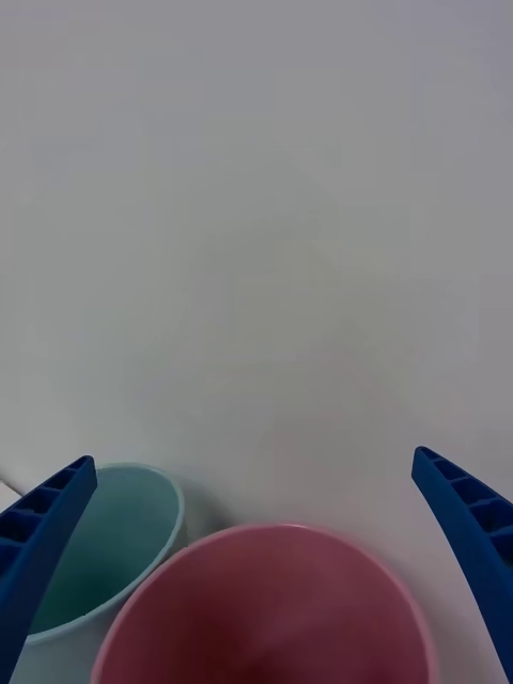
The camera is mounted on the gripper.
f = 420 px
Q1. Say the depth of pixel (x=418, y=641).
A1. 20.1 cm

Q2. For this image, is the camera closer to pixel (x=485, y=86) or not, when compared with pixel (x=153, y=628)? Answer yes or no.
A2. yes

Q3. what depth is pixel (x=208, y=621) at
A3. 28.2 cm

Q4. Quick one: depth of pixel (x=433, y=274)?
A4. 19.5 cm

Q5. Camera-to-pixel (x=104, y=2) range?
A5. 25.9 cm

